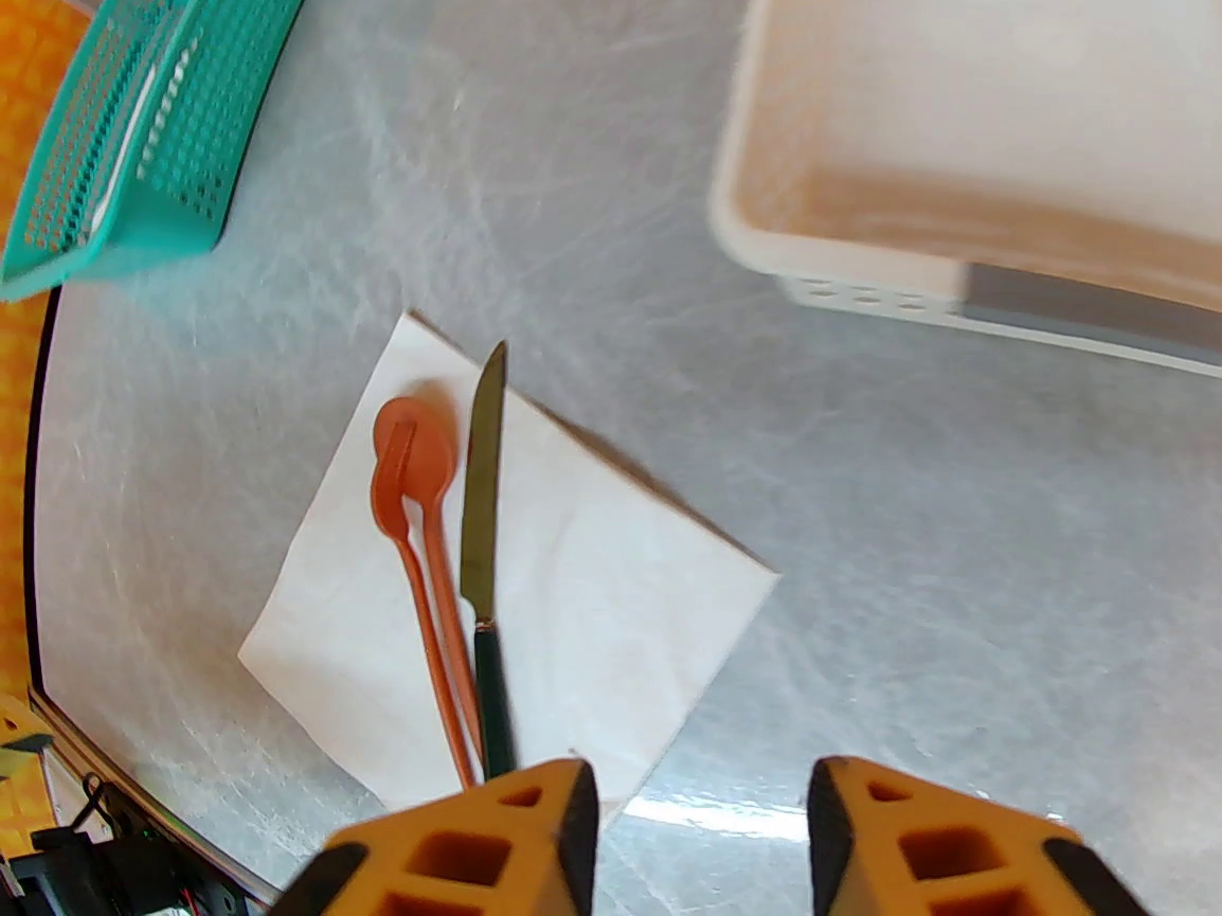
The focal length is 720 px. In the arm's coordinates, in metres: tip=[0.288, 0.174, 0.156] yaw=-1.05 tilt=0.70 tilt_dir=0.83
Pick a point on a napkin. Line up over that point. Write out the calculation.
Napkin: pixel (603, 592)
Spot straight below the gripper: (804, 632)
Error right in the picture ≈ -0.074 m
Error up in the picture ≈ 0.014 m
Picture right, in the arm's axes = (cos(yaw), sin(yaw)) = (cos(-1.05), sin(-1.05)) = (0.498, -0.867)
Picture up, in the arm's axes = (-sin(yaw), cos(yaw)) = (0.867, 0.498)
Move = error right × picture right + error up × picture up = -0.074 × (0.498, -0.867) + 0.014 × (0.867, 0.498) = (-0.025, 0.071) m
Target = tip + move = (0.288, 0.174) + (-0.025, 0.071) = (0.263, 0.245) m
Distance to move = √((-0.025)² + 0.071²) = 0.075 m
Lined up before moving (within 0.02 m)? 0.075 ≥ 0.02, so no
